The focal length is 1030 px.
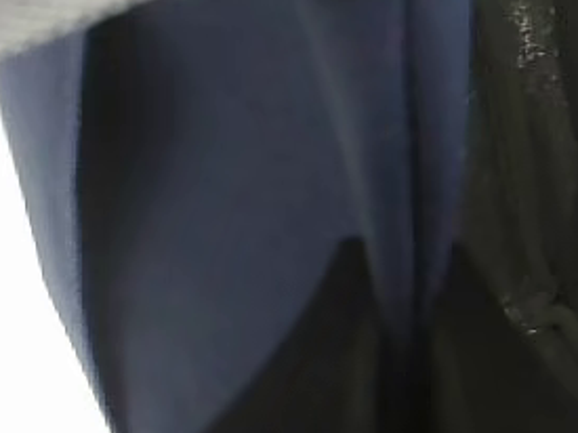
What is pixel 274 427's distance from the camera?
3.20 inches

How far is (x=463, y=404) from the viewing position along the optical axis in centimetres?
8.5

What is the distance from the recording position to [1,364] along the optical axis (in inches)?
12.52

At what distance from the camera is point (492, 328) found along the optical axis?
97 millimetres

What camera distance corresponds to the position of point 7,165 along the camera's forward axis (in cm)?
30.2

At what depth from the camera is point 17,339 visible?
317mm

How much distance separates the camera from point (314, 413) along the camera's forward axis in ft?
0.273
